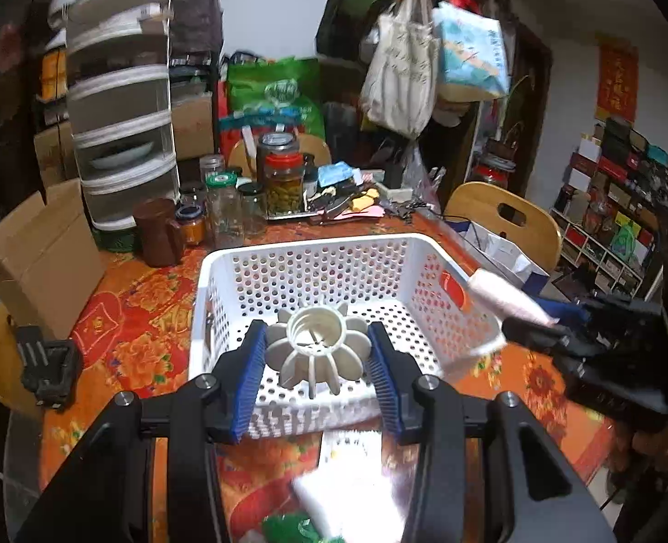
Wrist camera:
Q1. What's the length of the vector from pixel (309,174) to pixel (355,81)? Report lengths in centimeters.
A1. I'd say 83.3 cm.

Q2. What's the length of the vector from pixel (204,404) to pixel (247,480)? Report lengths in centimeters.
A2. I'd say 24.4 cm.

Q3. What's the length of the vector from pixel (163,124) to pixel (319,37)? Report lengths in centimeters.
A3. I'd say 57.3 cm.

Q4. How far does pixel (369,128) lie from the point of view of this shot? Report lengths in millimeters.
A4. Approximately 1070 mm.

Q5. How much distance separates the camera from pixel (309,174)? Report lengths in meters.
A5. 0.671 m, roughly.

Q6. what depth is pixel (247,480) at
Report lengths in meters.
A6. Roughly 0.223 m from the viewpoint.

